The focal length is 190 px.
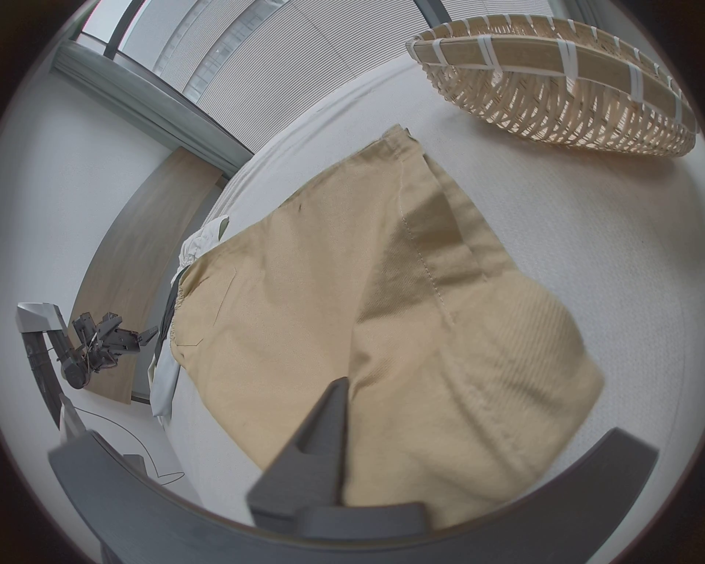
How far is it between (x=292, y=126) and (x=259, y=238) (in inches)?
31.21

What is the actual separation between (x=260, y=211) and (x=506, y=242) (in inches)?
14.05

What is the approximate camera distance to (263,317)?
17.2 centimetres

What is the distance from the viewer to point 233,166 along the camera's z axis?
3.524 ft

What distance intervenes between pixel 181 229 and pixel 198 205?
210 mm

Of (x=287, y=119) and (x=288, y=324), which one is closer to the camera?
(x=288, y=324)

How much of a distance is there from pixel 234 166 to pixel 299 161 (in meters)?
1.215

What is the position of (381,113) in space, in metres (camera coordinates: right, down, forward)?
(0.043, -0.243, 0.216)

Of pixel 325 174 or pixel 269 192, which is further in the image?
pixel 269 192

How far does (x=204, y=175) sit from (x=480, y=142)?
5.042 feet

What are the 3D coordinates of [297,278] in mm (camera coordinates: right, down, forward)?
(-51, -4, 178)

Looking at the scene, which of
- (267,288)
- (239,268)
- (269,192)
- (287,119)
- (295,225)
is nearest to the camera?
(267,288)

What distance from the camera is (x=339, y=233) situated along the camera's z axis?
0.171 metres

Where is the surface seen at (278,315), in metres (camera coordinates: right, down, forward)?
(-0.066, 0.029, 0.164)

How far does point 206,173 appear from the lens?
0.998 meters

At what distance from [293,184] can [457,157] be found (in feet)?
0.788

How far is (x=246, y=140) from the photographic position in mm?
1008

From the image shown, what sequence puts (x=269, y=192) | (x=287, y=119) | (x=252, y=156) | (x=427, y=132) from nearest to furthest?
(x=427, y=132) < (x=269, y=192) < (x=287, y=119) < (x=252, y=156)

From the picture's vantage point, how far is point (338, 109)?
350 millimetres

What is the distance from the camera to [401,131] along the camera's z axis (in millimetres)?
172

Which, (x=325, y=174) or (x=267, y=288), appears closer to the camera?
(x=267, y=288)

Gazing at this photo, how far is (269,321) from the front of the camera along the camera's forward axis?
0.544ft

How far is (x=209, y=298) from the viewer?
267mm
